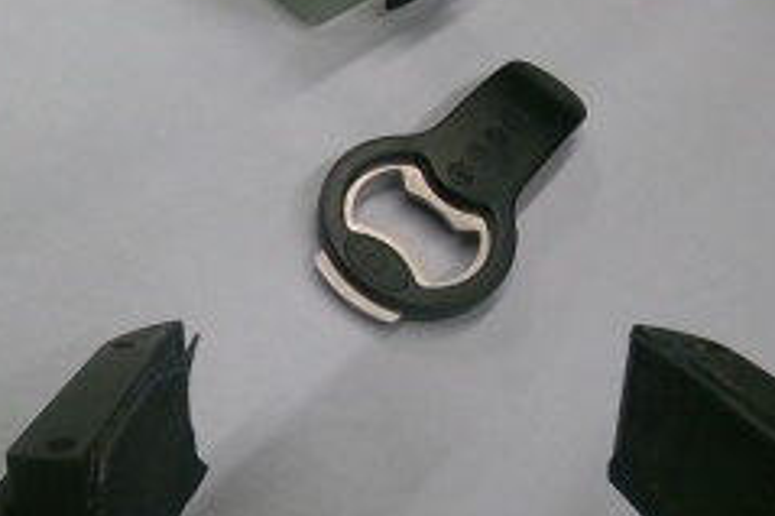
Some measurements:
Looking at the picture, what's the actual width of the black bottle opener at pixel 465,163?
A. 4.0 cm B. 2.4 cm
A
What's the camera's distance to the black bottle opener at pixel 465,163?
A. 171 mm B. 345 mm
A
